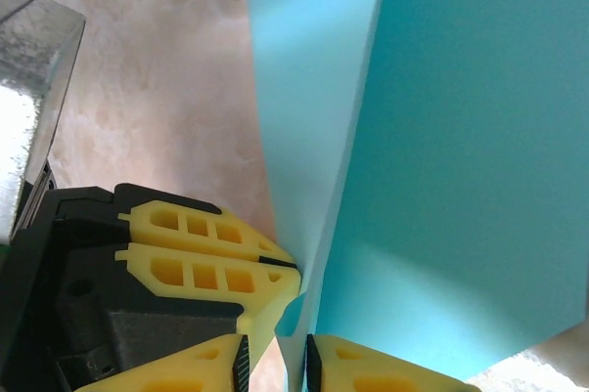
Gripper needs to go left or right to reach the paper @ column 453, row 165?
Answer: Right.
